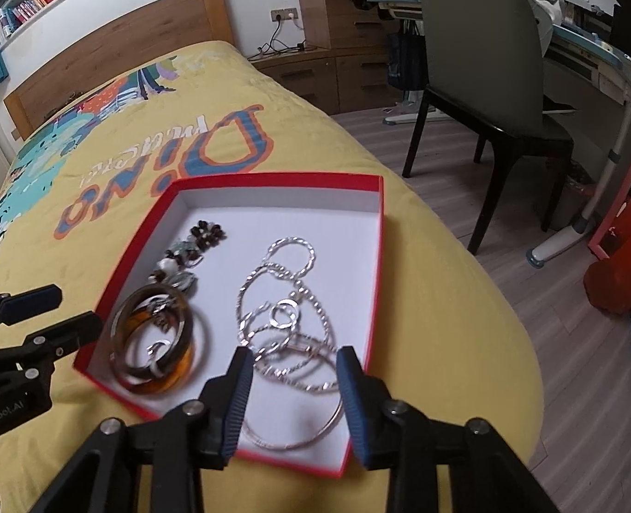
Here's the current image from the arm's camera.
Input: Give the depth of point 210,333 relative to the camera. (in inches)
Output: 7 in
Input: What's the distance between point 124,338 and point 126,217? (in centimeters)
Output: 17 cm
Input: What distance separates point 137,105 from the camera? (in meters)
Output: 0.73 m
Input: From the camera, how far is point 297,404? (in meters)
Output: 0.15 m
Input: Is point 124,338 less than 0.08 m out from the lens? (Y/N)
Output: N
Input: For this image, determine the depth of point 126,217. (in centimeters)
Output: 29 cm
